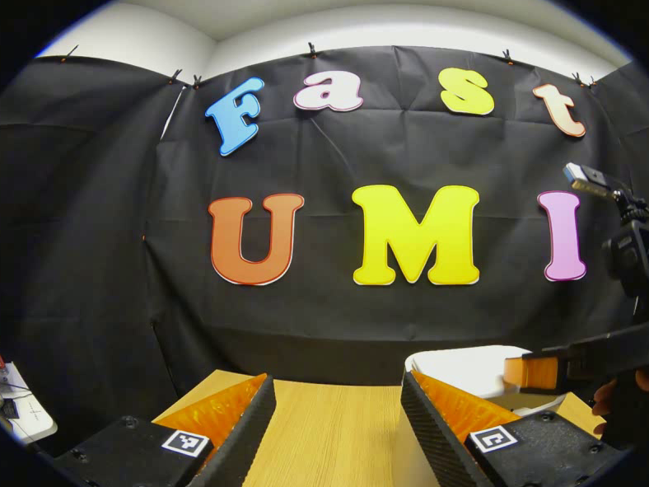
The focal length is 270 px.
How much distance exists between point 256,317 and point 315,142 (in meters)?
0.58

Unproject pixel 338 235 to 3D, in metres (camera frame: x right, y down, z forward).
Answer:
(0.036, -0.024, 0.670)

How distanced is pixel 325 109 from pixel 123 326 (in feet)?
3.14

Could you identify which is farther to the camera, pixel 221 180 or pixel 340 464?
pixel 221 180

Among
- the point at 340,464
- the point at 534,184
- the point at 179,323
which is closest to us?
the point at 340,464

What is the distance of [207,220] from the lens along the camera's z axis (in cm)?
73.4

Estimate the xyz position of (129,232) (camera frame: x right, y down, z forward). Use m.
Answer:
(-0.604, -0.052, 0.657)

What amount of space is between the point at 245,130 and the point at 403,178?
20.09 inches

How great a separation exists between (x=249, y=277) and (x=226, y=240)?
0.14 meters

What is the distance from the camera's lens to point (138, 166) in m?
0.68

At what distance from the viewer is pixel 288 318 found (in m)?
0.68

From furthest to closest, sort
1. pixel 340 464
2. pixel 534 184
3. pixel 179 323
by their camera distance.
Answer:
pixel 179 323
pixel 534 184
pixel 340 464

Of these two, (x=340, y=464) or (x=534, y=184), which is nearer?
(x=340, y=464)

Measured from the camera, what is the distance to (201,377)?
0.72 meters

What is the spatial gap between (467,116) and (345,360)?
0.89 m

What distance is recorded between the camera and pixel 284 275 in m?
0.69

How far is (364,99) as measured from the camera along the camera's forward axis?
2.283ft

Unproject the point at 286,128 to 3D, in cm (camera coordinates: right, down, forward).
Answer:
(-11.8, -39.4, 72.4)

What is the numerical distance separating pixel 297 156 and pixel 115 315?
75.3cm

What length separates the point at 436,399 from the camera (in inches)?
3.76

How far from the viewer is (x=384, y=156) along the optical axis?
671 millimetres

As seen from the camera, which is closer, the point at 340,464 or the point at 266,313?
the point at 340,464

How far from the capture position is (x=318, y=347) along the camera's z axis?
66.2 centimetres
